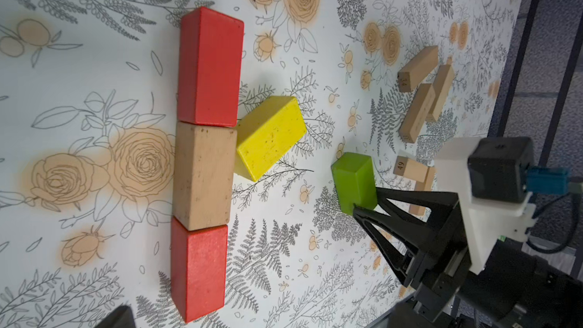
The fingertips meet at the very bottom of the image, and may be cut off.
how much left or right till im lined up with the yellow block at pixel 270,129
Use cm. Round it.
Right 1 cm
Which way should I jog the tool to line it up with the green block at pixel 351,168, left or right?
Right
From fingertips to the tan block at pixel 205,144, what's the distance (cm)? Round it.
9 cm
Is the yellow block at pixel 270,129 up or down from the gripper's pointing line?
Up
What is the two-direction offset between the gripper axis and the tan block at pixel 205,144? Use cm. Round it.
Left 3 cm, up 3 cm
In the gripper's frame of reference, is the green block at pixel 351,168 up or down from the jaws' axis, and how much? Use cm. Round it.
Down 3 cm
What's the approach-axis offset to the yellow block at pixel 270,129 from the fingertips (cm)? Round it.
11 cm
